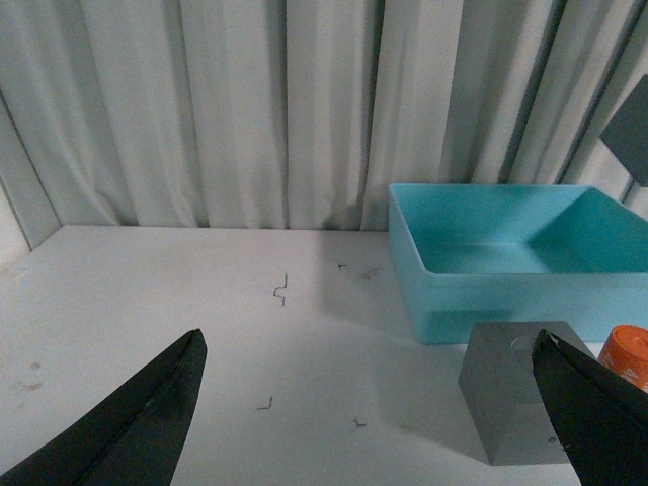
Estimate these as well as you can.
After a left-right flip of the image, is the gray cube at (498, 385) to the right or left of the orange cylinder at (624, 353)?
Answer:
right
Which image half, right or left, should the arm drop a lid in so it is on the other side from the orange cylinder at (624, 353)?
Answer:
left
